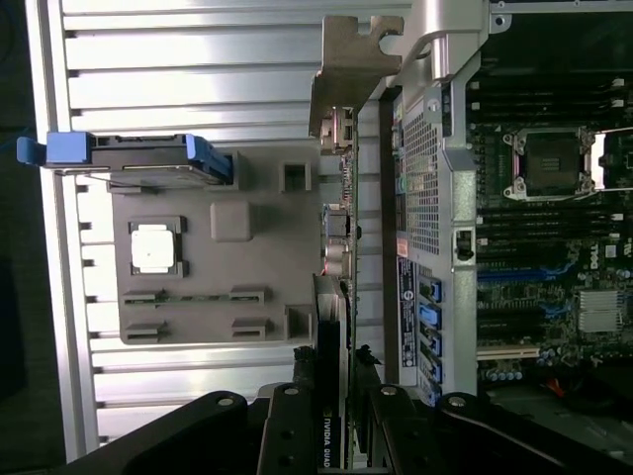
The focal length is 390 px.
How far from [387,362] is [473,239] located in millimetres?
213

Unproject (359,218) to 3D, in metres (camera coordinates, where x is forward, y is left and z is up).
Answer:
(0.426, -0.048, 0.026)

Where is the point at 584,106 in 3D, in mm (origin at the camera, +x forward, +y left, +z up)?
(400, -279, 141)

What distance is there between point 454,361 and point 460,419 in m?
0.19

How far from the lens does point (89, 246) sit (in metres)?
0.42

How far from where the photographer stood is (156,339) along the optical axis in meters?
0.40

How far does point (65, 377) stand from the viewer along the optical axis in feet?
1.40

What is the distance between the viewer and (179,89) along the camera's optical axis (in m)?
0.41

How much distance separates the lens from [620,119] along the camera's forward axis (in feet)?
1.33

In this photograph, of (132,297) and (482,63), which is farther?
(132,297)

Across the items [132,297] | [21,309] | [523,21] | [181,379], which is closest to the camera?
[523,21]

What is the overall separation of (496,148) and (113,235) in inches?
16.21

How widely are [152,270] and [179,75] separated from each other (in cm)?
20.7

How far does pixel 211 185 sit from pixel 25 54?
134.0 cm

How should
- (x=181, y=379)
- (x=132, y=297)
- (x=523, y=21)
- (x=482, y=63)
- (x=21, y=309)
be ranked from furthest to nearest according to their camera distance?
(x=21, y=309), (x=181, y=379), (x=132, y=297), (x=482, y=63), (x=523, y=21)

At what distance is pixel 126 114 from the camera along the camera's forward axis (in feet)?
1.35

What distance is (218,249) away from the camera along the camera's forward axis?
41.6 centimetres

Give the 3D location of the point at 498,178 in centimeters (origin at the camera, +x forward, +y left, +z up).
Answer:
(40.5, -19.2, 6.6)

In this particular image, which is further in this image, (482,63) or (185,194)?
(185,194)

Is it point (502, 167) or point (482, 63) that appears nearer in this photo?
point (482, 63)

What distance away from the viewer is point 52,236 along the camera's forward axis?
41.4 centimetres

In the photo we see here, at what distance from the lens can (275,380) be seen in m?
0.43

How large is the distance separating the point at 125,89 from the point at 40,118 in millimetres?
95
